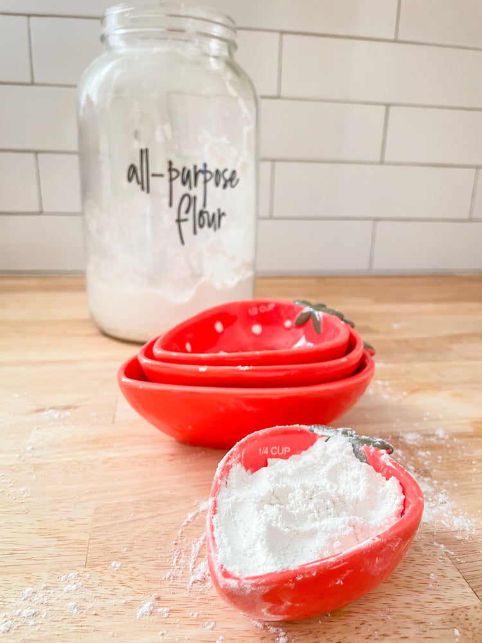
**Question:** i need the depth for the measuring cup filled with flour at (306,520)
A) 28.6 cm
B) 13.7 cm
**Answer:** A) 28.6 cm

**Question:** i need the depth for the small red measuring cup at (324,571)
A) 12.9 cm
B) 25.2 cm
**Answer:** B) 25.2 cm

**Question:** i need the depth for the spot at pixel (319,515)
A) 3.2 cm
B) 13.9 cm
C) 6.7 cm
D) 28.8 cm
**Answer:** D) 28.8 cm

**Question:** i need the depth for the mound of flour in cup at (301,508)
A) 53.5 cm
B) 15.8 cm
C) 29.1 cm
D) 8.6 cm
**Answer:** C) 29.1 cm

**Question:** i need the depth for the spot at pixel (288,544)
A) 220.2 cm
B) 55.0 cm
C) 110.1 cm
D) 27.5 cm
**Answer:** D) 27.5 cm

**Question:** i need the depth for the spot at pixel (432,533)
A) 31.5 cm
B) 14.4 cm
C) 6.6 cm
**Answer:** A) 31.5 cm

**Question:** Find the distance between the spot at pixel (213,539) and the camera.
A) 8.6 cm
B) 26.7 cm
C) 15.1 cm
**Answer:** B) 26.7 cm

